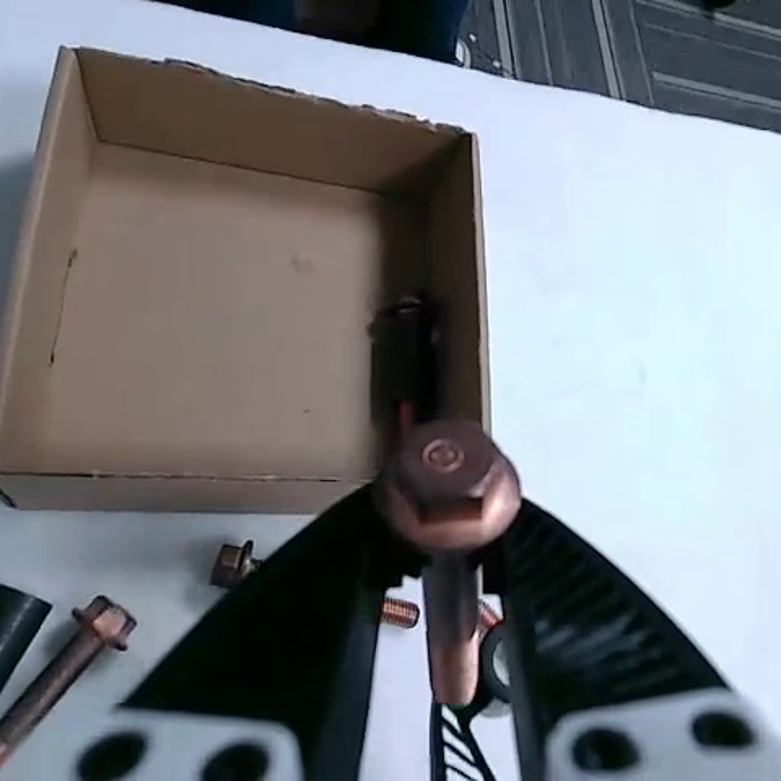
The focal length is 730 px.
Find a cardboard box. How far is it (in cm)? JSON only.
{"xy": [220, 231], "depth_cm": 33.0}
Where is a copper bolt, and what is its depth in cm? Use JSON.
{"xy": [104, 622], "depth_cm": 24.9}
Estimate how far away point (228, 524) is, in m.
0.284
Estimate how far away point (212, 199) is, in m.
0.334
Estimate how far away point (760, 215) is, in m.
0.470
